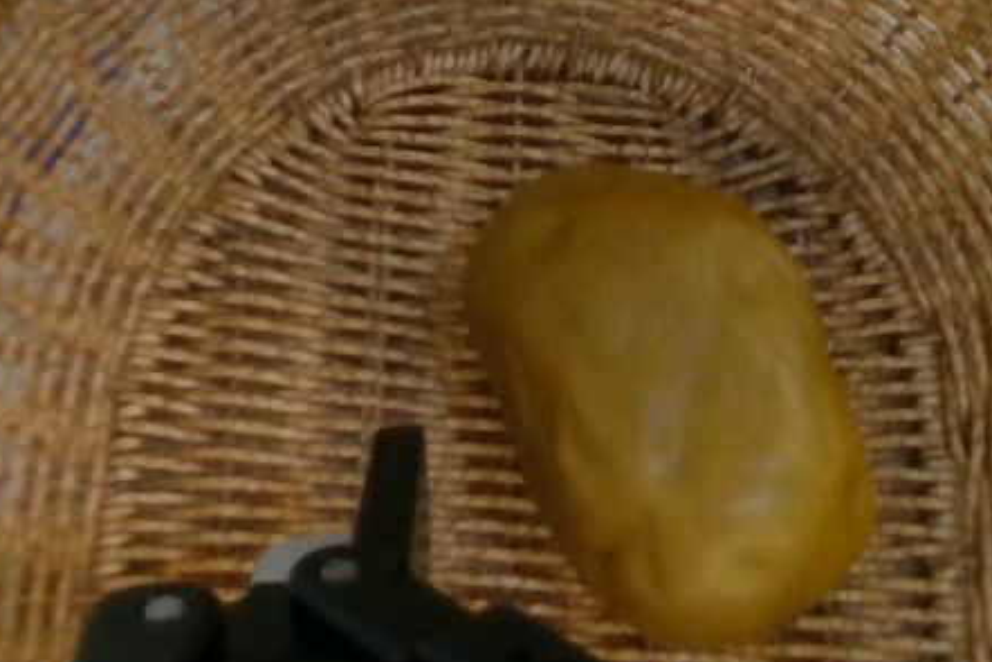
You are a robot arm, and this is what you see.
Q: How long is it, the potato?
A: 0.092 metres
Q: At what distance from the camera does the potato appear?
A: 0.229 metres
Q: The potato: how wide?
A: 0.058 metres
